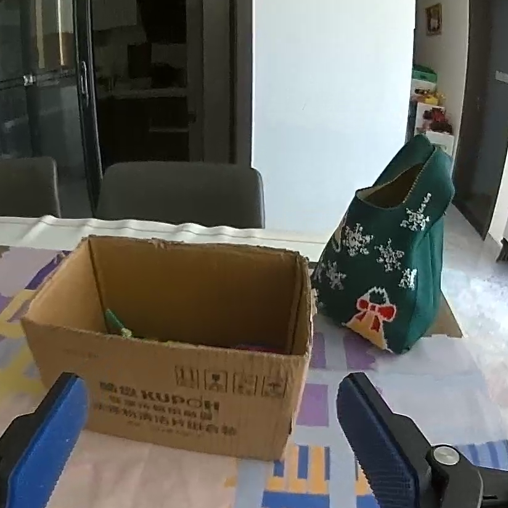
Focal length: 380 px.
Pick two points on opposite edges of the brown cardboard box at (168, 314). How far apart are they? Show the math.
Actual size ≈ 19.8 cm
Edges: (151, 441), (179, 243)
Size in pixels = √((179 - 151)² + (441 - 243)²) = 200 px
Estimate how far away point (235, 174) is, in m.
0.779
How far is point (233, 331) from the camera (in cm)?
42.6
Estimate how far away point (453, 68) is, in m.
2.666
